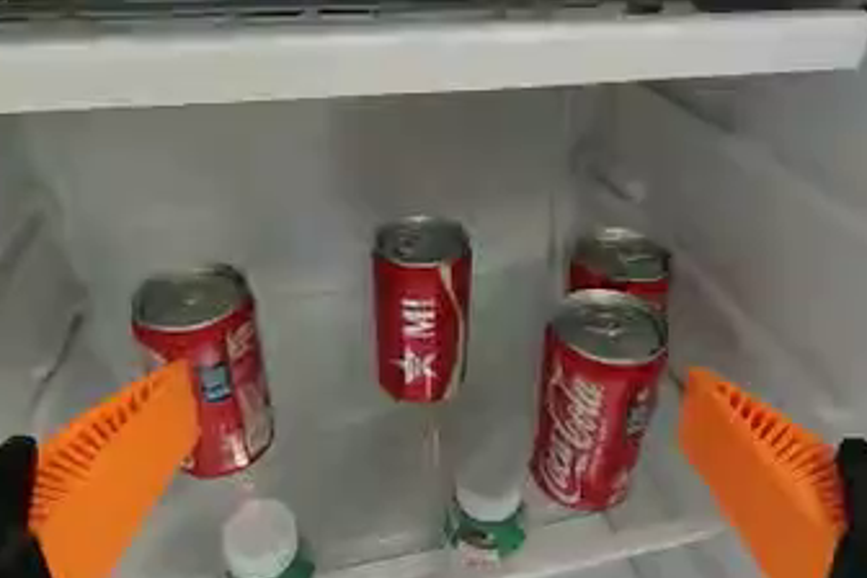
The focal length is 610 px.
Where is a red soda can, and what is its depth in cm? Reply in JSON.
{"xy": [607, 334], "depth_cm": 28.1}
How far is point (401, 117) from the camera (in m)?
0.459
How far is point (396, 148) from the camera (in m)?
0.468
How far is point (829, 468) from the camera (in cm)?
13.4
